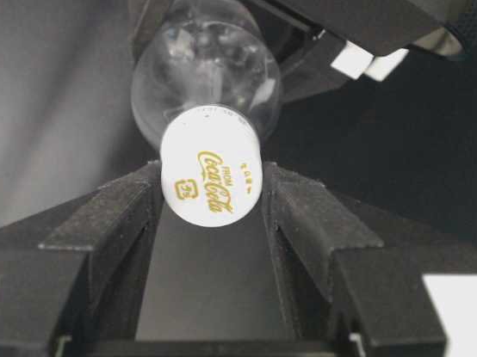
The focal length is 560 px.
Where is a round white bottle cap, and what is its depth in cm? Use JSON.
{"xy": [211, 158], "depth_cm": 15.7}
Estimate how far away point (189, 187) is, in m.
0.16
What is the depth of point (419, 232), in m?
0.10
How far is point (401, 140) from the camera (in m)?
0.36
